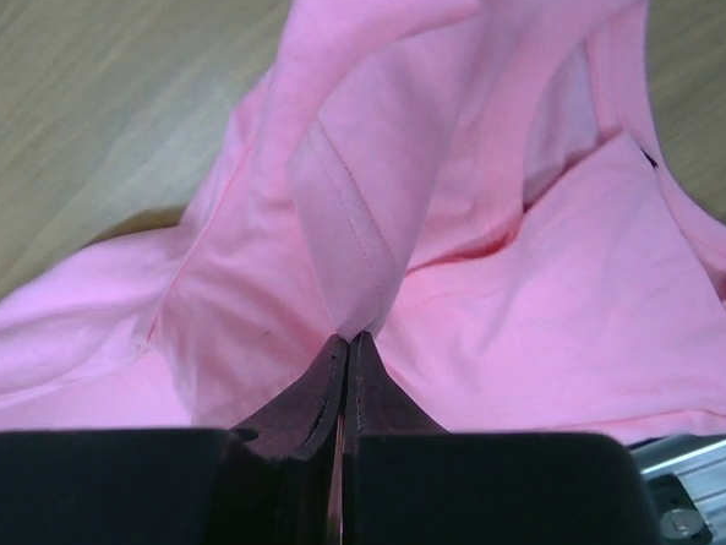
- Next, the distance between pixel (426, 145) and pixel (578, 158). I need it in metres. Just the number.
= 0.087
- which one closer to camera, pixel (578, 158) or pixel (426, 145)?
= pixel (426, 145)
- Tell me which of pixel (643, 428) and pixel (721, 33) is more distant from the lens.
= pixel (643, 428)
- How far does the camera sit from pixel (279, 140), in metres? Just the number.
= 0.226
